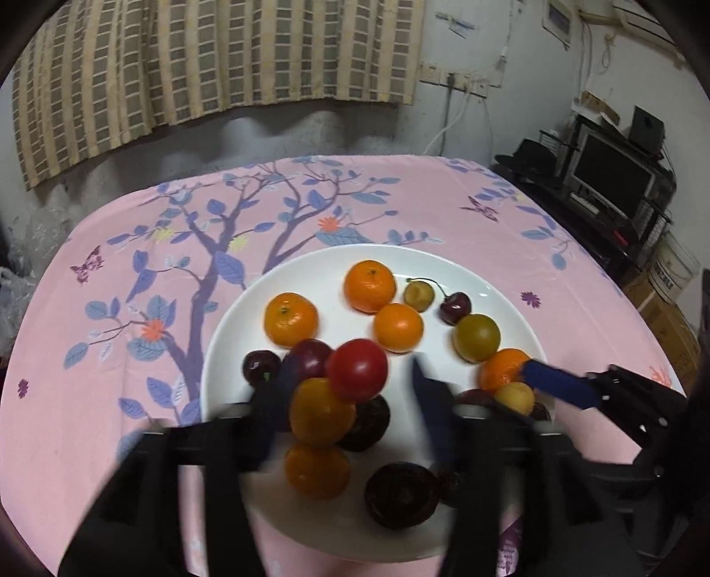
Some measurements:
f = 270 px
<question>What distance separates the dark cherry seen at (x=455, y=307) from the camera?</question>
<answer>22.2 cm</answer>
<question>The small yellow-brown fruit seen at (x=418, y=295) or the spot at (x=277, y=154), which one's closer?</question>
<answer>The small yellow-brown fruit seen at (x=418, y=295)</answer>
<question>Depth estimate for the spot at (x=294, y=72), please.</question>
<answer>57.9 cm</answer>
